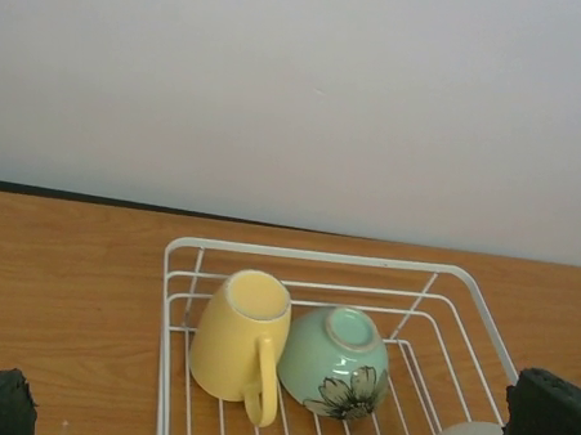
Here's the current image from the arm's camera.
How far from the yellow cup at pixel [240, 339] is the pale mint bowl at pixel [334, 358]?
1) 19.9 cm 2) 10.5 cm
-> 2
Looking at this picture, how long is the yellow cup at pixel [240, 339]?
1) 5.7 cm 2) 11.9 cm 3) 8.2 cm
-> 2
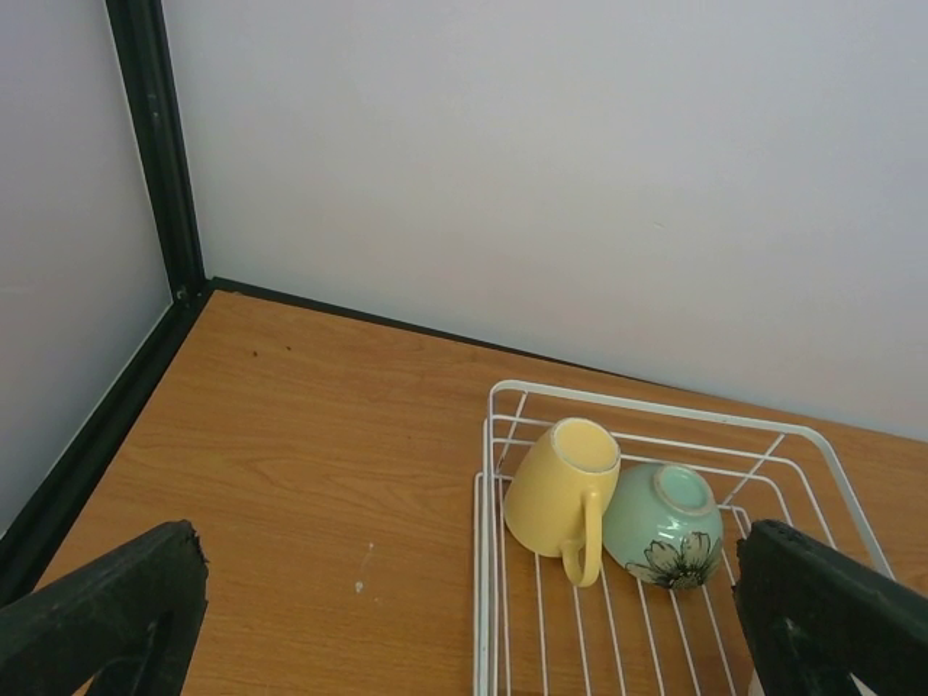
How far from the yellow cup at pixel [558, 493] is the pale mint bowl at pixel [661, 521]?
1) 10.2 cm 2) 26.3 cm 3) 16.4 cm 4) 6.3 cm
-> 1
